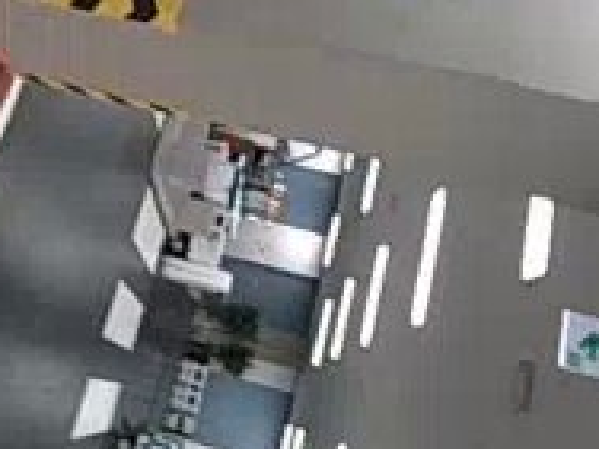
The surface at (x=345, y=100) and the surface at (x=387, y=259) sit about six hundred twenty-seven centimetres from each other.
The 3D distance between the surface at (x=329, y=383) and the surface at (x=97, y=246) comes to five hundred eighty-seven centimetres.
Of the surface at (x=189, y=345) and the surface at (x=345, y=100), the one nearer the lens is the surface at (x=345, y=100).
